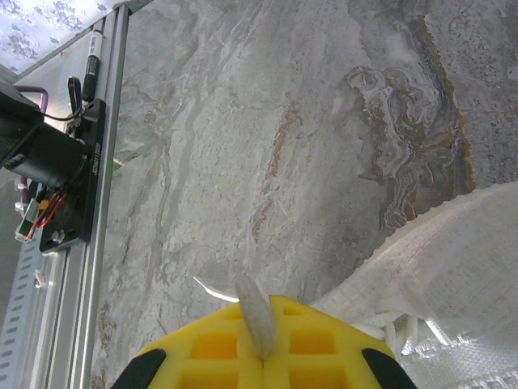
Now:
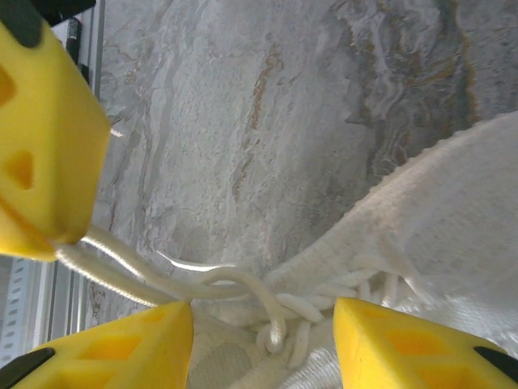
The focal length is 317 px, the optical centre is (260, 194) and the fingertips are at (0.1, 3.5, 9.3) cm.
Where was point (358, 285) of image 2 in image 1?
[386, 326]
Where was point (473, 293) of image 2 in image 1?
[481, 336]
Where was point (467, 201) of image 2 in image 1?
[471, 256]
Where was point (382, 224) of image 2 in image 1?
[403, 272]
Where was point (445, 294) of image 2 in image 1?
[458, 336]
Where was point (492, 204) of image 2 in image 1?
[492, 260]
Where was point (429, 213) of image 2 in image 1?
[441, 265]
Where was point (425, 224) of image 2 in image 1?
[437, 274]
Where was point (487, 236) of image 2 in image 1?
[489, 286]
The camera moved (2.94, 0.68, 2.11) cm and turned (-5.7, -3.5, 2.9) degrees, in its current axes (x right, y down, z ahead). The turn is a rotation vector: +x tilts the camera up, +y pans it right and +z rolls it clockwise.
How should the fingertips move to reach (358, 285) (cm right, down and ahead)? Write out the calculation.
In image 1: (386, 326)
Lens distortion: small
Without the rotation = (386, 326) rotated by (5.7, 3.5, -2.9) degrees = (410, 286)
Parallax in x = 410 - 358 = 52 px
Pixels from centre = 410 - 260 = 150 px
Depth = (focal length * move right - pixels from centre * move ahead) / parallax = (317 * 2.94 - 150 * 2.11) / 52 = (931.98 - 316.5) / 52 = 615.48 / 52 = 11.8 cm
Right of the camera = (x - centre x) * depth / focal length = (358 - 260) * 11.8 / 317 = 3.6 cm
Down from the camera = (y - centre y) * depth / focal length = (285 - 194) * 11.8 / 317 = 3.4 cm
From the fingertips = (right, down, depth) - fingertips = (3.6, 3.4, 11.8) - (0.1, 3.5, 9.3) = (3.5, -0.1, 2.5) cm
Between the fingers? no
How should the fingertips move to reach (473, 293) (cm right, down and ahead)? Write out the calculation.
In image 1: (481, 336)
Lens distortion: small
Without the rotation = (481, 336) rotated by (5.7, 3.5, -2.9) degrees = (508, 293)
Parallax in x = 508 - 473 = 35 px
Pixels from centre = 508 - 260 = 248 px
Depth = (focal length * move right - pixels from centre * move ahead) / parallax = (317 * 2.94 - 248 * 2.11) / 35 = (931.98 - 523.28) / 35 = 408.7 / 35 = 11.7 cm
Right of the camera = (x - centre x) * depth / focal length = (473 - 260) * 11.7 / 317 = 7.9 cm
Down from the camera = (y - centre y) * depth / focal length = (293 - 194) * 11.7 / 317 = 3.7 cm
From the fingertips = (right, down, depth) - fingertips = (7.9, 3.7, 11.7) - (0.1, 3.5, 9.3) = (7.8, 0.2, 2.4) cm
Between the fingers? no
